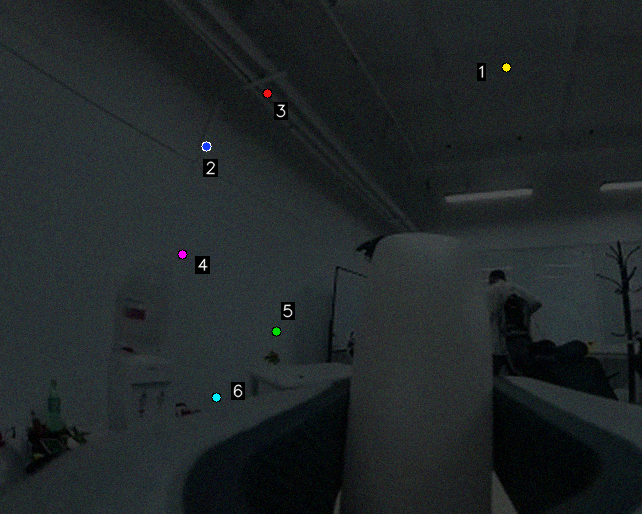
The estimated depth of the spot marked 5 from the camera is 2.75 m.
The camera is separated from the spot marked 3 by 2.07 m.
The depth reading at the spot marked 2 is 2.17 m.
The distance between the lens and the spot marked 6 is 2.15 m.
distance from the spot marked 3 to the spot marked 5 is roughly 2.03 m
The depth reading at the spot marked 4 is 2.03 m.
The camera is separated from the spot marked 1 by 2.14 m.
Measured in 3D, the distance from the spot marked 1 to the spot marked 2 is 2.92 m.
